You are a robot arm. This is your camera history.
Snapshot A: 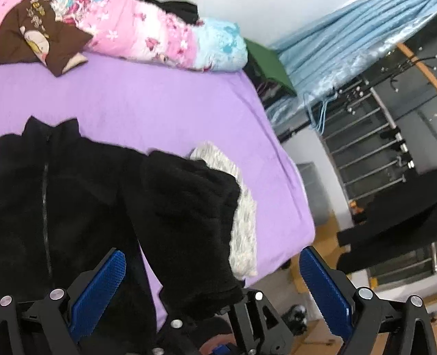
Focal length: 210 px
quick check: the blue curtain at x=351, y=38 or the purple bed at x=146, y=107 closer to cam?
The closer one is the purple bed.

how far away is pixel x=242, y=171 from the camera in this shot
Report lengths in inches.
About 35.6 in.

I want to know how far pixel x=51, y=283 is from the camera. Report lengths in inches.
Maybe 12.8 in.

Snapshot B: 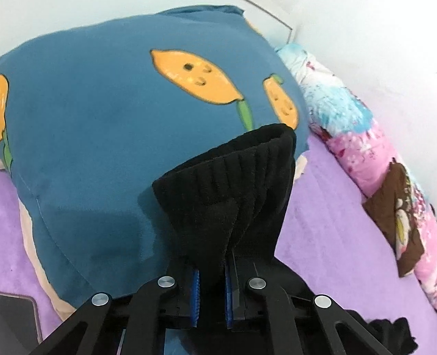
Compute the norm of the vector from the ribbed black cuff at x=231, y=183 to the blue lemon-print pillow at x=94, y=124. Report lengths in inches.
4.7 in or so.

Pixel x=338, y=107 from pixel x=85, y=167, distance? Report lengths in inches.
My estimate is 32.6 in.

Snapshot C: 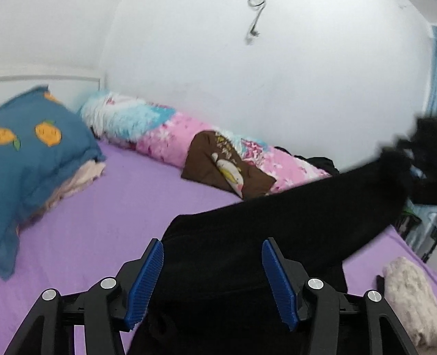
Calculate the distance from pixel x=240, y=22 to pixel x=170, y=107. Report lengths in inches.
About 28.6 in apart.

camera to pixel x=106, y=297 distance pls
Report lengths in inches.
Pixel x=106, y=297 sits about 2.4 in away.

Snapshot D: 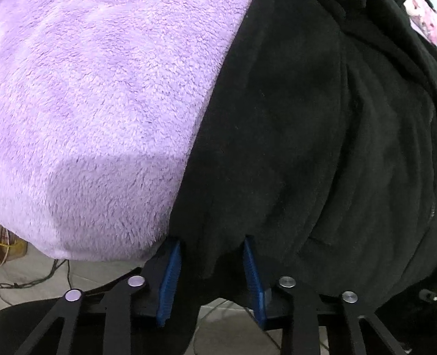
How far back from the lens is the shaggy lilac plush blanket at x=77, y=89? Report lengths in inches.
Close to 3.8 in.

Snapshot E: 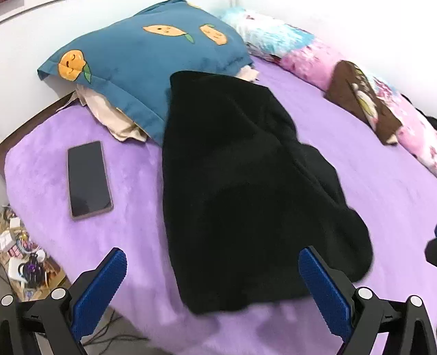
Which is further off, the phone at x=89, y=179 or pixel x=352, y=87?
Pixel x=352, y=87 is farther.

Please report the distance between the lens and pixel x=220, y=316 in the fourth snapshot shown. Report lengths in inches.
I'd say 20.7 in.

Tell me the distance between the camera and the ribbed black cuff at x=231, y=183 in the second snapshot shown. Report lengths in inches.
It's 3.6 in away.

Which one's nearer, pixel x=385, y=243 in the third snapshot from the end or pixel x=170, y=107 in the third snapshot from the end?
Looks like pixel x=385, y=243 in the third snapshot from the end.

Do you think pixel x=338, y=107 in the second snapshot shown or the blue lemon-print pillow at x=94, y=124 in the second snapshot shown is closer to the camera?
The blue lemon-print pillow at x=94, y=124 in the second snapshot shown, it seems.

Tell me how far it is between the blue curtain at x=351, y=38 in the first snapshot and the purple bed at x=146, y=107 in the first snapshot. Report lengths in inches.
I'd say 54.9 in.

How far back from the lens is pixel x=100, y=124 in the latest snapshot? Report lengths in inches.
The camera is 16.6 in from pixel x=100, y=124 in the latest snapshot.

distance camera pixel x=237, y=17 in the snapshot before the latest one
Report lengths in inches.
I'd say 4.8 in.

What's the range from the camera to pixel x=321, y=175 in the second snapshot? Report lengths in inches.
Roughly 23.7 in from the viewpoint.

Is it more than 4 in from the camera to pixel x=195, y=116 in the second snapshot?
yes

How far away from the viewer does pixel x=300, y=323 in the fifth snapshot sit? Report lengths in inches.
Depth: 9.4 in.

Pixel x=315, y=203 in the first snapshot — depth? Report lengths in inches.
That's 47.2 in.

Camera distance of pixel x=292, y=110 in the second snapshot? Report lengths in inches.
Somewhere near 12.9 in.

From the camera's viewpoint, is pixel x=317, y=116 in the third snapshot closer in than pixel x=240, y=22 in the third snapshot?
no

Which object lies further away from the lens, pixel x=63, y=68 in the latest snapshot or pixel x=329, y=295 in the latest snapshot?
Pixel x=63, y=68 in the latest snapshot, I'd say.

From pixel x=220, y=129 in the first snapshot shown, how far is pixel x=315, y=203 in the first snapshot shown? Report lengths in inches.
Around 28.9 in, point to point.

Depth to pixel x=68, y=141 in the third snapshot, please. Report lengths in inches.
I'd say 19.8 in.

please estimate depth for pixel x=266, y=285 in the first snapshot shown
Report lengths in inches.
About 50.7 in.

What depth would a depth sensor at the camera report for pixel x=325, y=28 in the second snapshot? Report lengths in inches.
Approximately 31.9 in.

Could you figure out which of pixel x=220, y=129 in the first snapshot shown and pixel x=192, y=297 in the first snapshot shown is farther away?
Pixel x=220, y=129 in the first snapshot shown is the farther one.

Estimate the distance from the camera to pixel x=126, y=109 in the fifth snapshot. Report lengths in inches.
I'd estimate 14.7 in.

